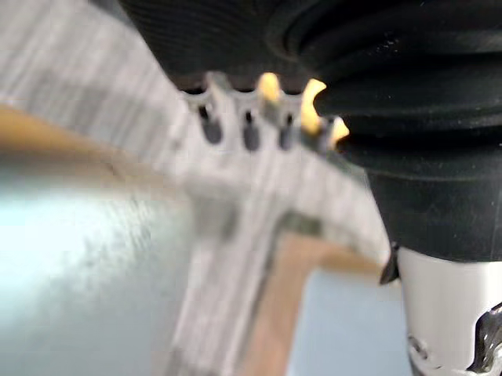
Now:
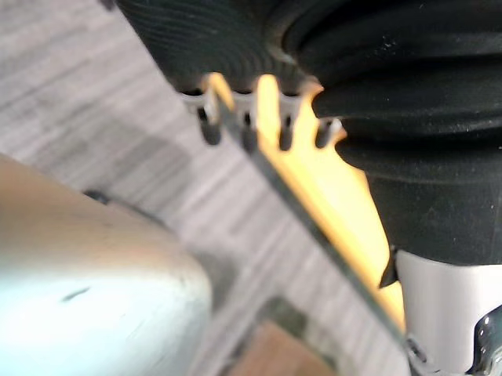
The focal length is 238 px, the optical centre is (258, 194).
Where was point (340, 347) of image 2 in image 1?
[357, 235]
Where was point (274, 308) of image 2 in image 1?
[287, 221]
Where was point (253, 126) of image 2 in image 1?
on the gripper
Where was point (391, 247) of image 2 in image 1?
on the gripper
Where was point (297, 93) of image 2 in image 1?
on the gripper
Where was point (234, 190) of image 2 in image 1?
hidden
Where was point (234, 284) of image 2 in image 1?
[243, 213]
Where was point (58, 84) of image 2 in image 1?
out of view
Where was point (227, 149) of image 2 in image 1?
hidden
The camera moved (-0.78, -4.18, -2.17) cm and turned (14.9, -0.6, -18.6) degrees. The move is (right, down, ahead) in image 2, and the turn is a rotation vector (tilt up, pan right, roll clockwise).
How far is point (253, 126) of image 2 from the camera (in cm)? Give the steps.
Same point in image 1: it moves with the camera, so can't triangulate
Depth ≈ 14.3 cm
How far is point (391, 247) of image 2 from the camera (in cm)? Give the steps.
Same point in image 1: it moves with the camera, so can't triangulate
Depth ≈ 9.8 cm
